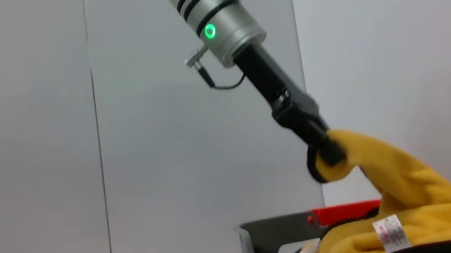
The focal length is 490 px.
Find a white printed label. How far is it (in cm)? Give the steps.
Pixel: (390, 230)
Opposite edges: (380, 240), (403, 229)
Apparent size = sqrt((403 - 380)**2 + (240 - 229)**2) = 25 px
Real size ~ 2.4 cm
Depth = focal length * real size / apparent size = 490 * 2.4 / 25 = 47.0 cm
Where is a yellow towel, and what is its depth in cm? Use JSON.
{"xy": [417, 194], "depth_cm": 50.7}
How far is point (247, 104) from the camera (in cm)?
89.4
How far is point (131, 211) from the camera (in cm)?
80.0
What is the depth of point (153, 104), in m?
0.839
